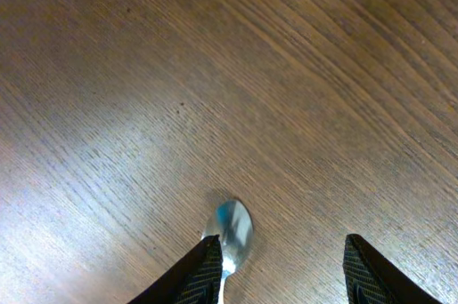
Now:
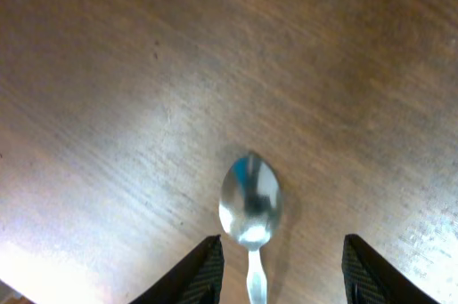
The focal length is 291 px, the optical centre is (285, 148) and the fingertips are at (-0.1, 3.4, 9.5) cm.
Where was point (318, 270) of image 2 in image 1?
[269, 303]
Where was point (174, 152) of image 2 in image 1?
[168, 186]
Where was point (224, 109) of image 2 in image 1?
[222, 161]
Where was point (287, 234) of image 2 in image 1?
[249, 268]
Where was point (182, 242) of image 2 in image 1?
[149, 266]
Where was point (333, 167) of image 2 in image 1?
[297, 219]
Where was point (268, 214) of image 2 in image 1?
[238, 250]
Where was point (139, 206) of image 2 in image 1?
[116, 227]
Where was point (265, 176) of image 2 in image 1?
[243, 217]
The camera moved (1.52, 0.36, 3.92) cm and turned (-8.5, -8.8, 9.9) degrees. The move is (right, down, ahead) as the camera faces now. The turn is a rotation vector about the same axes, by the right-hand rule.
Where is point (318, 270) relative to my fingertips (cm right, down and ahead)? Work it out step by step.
In image 1: (269, 303)
Lens distortion: small
Corrected for the turn = (269, 303) rotated by (8.5, 8.8, -9.9) degrees = (335, 249)
Parallax in y = 249 − 270 = -21 px
Pixels from centre = 249 − 148 = 101 px
Depth = (focal length × move down − pixels from centre × move ahead) / parallax = (291 × 0.36 − 101 × 3.92) / (-21) = (104.76 − 395.92) / (-21) = -291.16 / (-21) = 13.9 cm
Right of the camera = (x − centre x) × depth / focal length = (318 − 285) × 13.9 / 291 = 1.6 cm
Down from the camera = (y − centre y) × depth / focal length = (270 − 148) × 13.9 / 291 = 5.8 cm
From the fingertips = (right, down, depth) − fingertips = (1.6, 5.8, 13.9) − (-0.1, 3.4, 9.5) = (1.7, 2.4, 4.4) cm
Is that point where the fingertips would close? no
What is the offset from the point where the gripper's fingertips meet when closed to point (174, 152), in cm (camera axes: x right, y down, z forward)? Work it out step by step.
In image 1: (168, 186)
Lens distortion: small
Corrected for the turn = (168, 186) rotated by (8.5, 8.8, -9.9) degrees = (222, 157)
Parallax in x = 222 − 174 = 48 px
Pixels from centre = 222 − 285 = -63 px
Depth = (focal length × move right − pixels from centre × move ahead) / parallax = (291 × 1.52 − (-63) × 3.92) / 48 = (442.32 − (-246.96)) / 48 = 689.28 / 48 = 14.4 cm
Right of the camera = (x − centre x) × depth / focal length = (174 − 285) × 14.4 / 291 = -5.5 cm
Down from the camera = (y − centre y) × depth / focal length = (152 − 148) × 14.4 / 291 = 0.2 cm
From the fingertips = (right, down, depth) − fingertips = (-5.5, 0.2, 14.4) − (-0.1, 3.4, 9.5) = (-5.4, -3.2, 4.9) cm
Is that point where the fingertips would close? no
